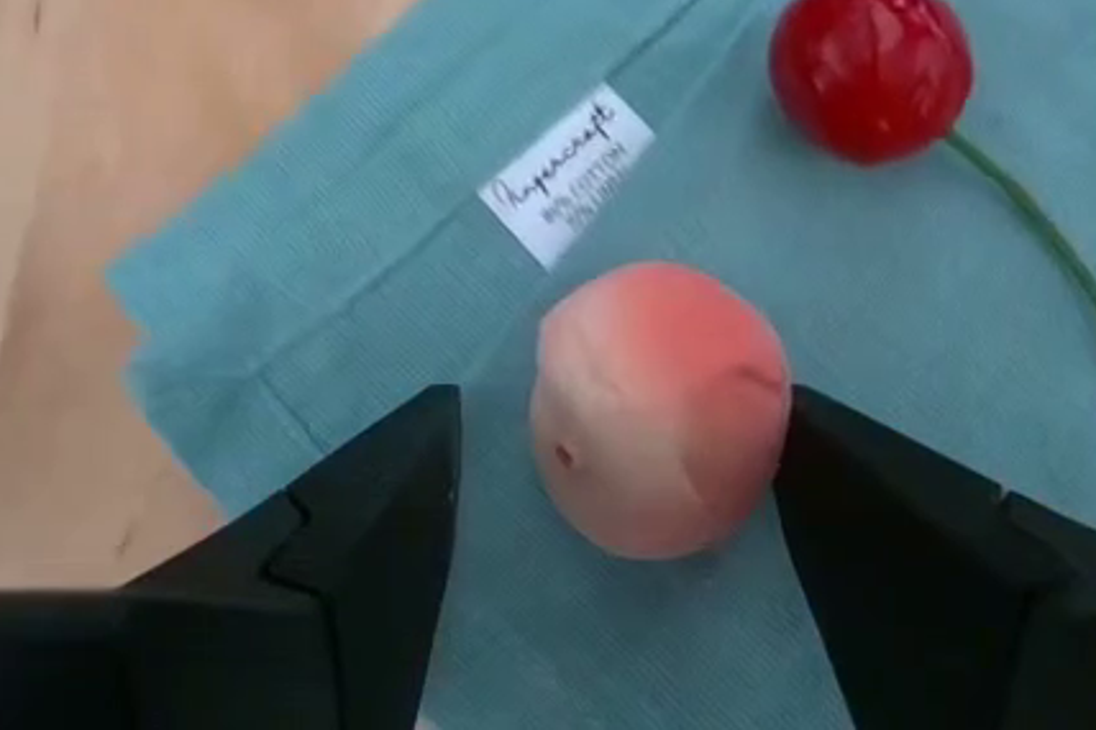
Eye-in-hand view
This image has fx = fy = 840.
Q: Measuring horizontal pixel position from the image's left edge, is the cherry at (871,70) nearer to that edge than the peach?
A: no
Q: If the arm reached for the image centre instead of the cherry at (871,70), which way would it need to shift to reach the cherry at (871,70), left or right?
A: right
